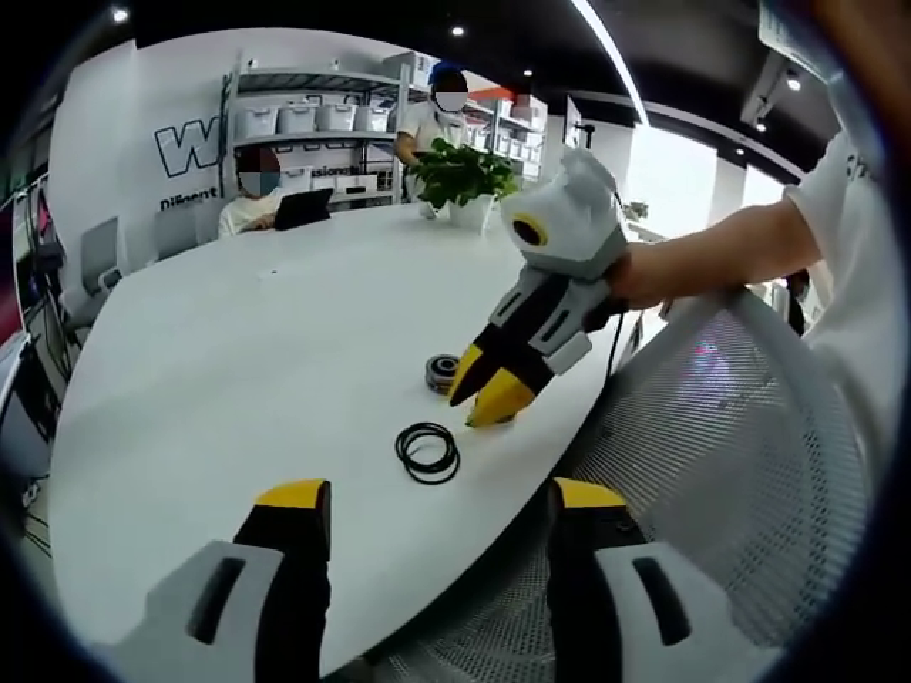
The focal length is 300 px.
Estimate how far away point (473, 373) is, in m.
0.230
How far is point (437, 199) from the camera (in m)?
0.895
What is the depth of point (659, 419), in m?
0.195
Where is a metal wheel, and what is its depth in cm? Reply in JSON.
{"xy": [444, 370], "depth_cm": 29.3}
